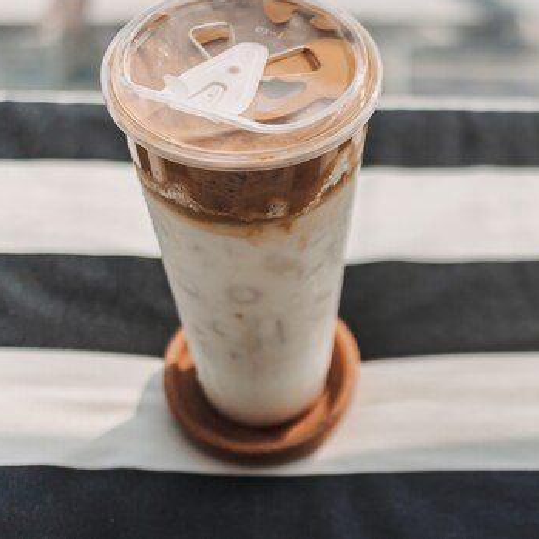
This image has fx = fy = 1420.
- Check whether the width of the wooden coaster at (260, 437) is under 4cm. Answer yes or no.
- no
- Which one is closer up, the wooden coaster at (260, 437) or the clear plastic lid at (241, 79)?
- The clear plastic lid, by the look of it.
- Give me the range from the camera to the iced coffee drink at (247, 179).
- Close to 51.0cm.
